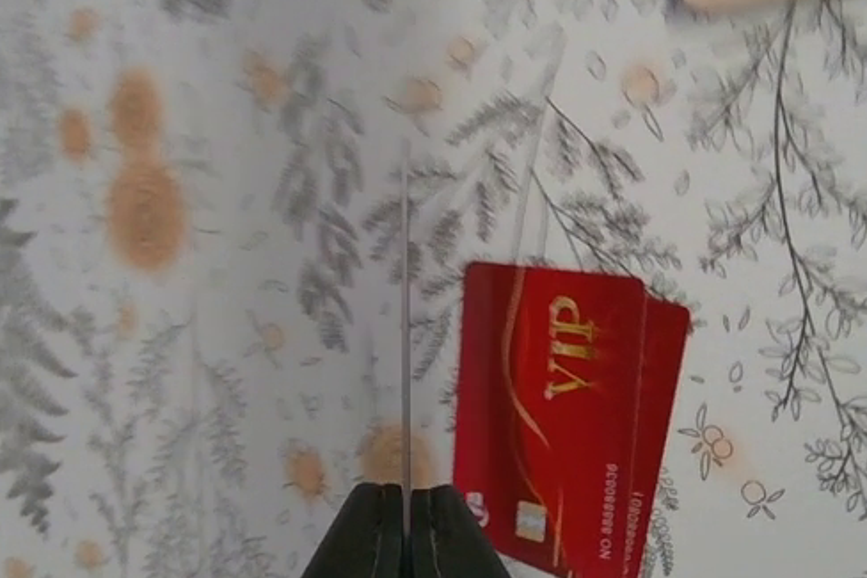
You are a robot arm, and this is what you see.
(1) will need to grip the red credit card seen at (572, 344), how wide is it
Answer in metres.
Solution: 0.060 metres
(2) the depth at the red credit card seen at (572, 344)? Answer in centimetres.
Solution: 21.5 centimetres
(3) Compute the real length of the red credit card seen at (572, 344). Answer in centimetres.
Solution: 8.7 centimetres
